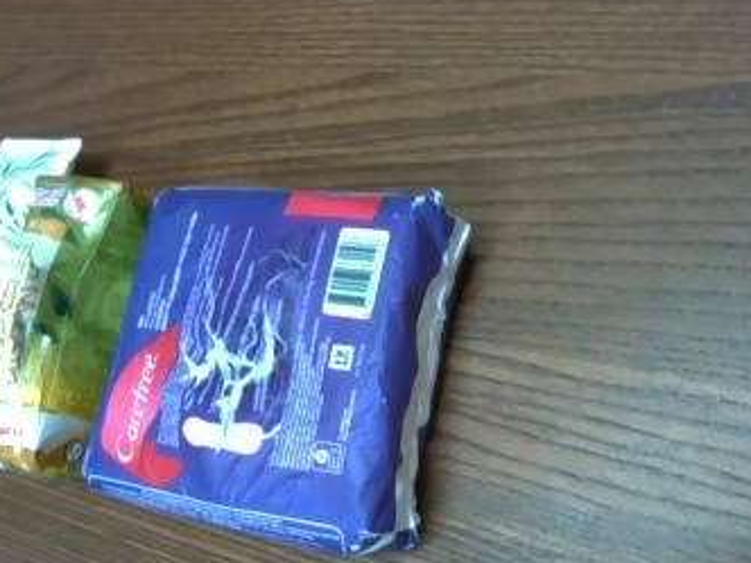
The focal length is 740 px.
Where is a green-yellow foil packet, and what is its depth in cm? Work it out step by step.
Pixel: (80, 240)
Edges: (19, 470), (91, 180)
Apparent size = √((91 − 19)² + (470 − 180)²) = 299 px
Actual size ≈ 12.8 cm
Depth = focal length × actual size ÷ apparent size = 740 × 12.8 ÷ 299 = 31.7 cm
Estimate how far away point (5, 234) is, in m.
0.35
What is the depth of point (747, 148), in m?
0.28
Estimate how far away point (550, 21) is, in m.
0.32
